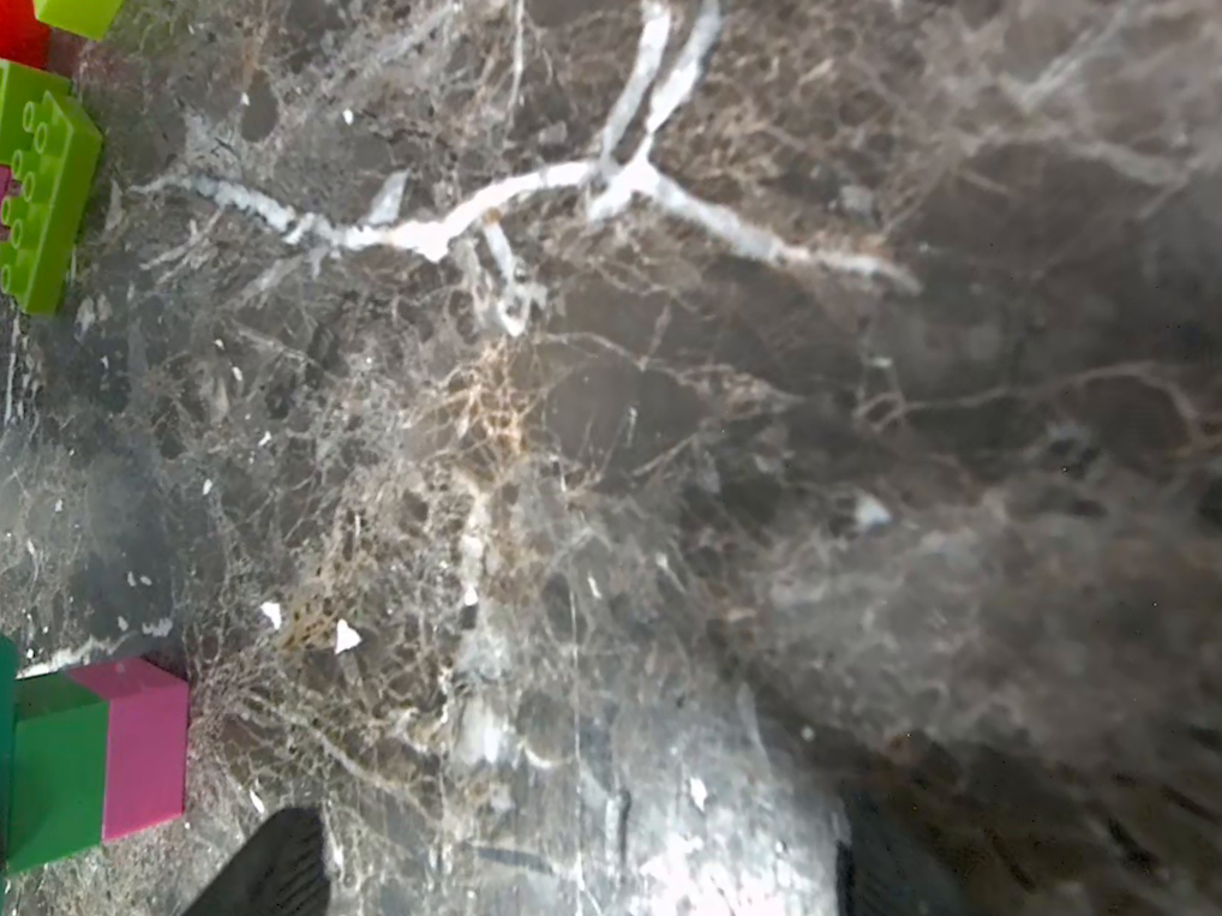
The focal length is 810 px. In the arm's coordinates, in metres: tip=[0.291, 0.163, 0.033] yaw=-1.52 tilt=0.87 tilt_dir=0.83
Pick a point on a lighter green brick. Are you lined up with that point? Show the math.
Lighter green brick: pixel (59, 770)
Going straight down, the gripper lands at: (690, 779)
Offset right in the image ≈ -0.151 m
Offset up in the image ≈ -0.024 m
Image right, in the arm's axes = (cos(yaw), sin(yaw)) = (cos(-1.52), sin(-1.52)) = (0.051, -0.999)
Image up, in the arm's axes = (-sin(yaw), cos(yaw)) = (0.999, 0.051)
Move = offset right · image right + offset up · image up = -0.151 · (0.051, -0.999) + (-0.024) · (0.999, 0.051) = (-0.032, 0.150) m
Goal = tip + move = (0.291, 0.163) + (-0.032, 0.150) = (0.259, 0.313) m
Distance to move = √((-0.032)² + 0.150²) = 0.153 m
Lined up (within 0.02 m)? 0.153 ≥ 0.02, so no
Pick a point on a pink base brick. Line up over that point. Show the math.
Pink base brick: pixel (145, 747)
Going straight down, the gripper lands at: (690, 779)
Offset right in the image ≈ -0.149 m
Offset up in the image ≈ -0.023 m (measured in the arm's xy plane; from this camera angle, the point appears above the landing spot)
Image right, in the arm's axes = (cos(yaw), sin(yaw)) = (cos(-1.52), sin(-1.52)) = (0.051, -0.999)
Image up, in the arm's axes = (-sin(yaw), cos(yaw)) = (0.999, 0.051)
Move = offset right · image right + offset up · image up = -0.149 · (0.051, -0.999) + (-0.023) · (0.999, 0.051) = (-0.031, 0.148) m
Goal = tip + move = (0.291, 0.163) + (-0.031, 0.148) = (0.260, 0.311) m
Distance to move = √((-0.031)² + 0.148²) = 0.151 m
Lined up already (within 0.02 m)? 0.151 ≥ 0.02, so no
